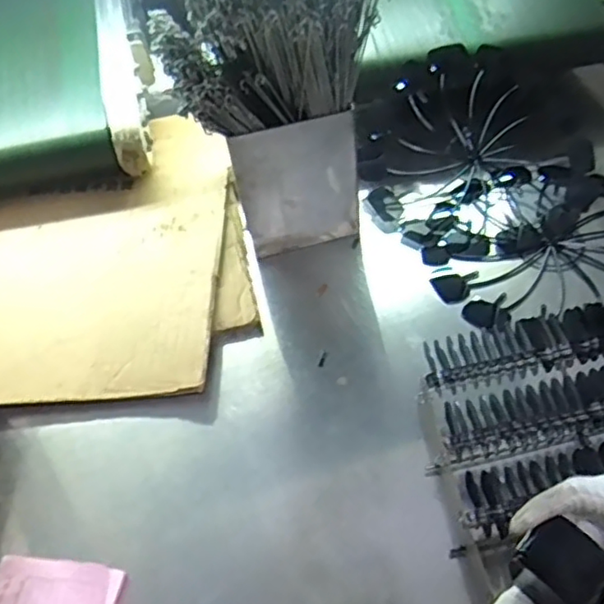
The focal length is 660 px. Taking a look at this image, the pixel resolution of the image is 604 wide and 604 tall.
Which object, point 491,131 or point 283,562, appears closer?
point 283,562

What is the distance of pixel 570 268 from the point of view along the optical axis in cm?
81.2

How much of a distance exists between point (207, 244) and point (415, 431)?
0.380 metres

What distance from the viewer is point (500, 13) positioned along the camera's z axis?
0.945 metres

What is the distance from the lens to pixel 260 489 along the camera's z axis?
0.672m

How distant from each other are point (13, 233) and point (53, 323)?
0.174m

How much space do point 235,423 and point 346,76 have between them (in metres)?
0.387

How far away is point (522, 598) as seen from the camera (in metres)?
0.411

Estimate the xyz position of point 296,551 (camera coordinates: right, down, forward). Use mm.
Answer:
(-5, 238, 626)

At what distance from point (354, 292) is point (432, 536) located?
1.057 feet

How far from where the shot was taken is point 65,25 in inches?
40.83

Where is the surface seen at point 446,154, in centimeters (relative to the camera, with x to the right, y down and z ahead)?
(20.8, -21.1, 93.9)

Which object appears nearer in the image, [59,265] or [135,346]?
[135,346]

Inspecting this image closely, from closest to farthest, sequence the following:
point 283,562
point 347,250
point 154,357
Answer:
point 283,562, point 154,357, point 347,250

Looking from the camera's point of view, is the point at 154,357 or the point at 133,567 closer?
the point at 133,567

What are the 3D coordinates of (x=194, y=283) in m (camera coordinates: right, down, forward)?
(-0.134, -0.022, 0.842)

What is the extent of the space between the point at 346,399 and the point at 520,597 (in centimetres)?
33.6

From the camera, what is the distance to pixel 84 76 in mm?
968

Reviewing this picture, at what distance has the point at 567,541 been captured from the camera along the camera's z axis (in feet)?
1.320

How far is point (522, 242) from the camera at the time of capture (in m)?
0.853

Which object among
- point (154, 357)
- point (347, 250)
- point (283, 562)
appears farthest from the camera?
point (347, 250)

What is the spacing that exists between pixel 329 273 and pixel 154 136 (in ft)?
1.217

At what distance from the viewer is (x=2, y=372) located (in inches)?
30.87
